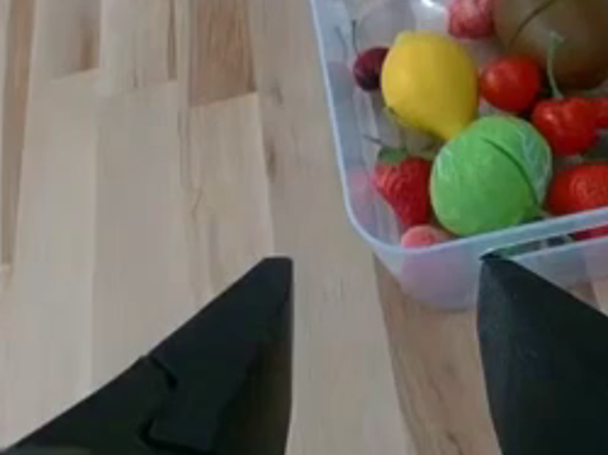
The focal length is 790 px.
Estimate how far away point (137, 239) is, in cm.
38.0
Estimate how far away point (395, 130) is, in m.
0.377
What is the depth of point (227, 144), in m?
0.396
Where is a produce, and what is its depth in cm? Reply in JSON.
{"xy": [490, 173], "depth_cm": 30.3}
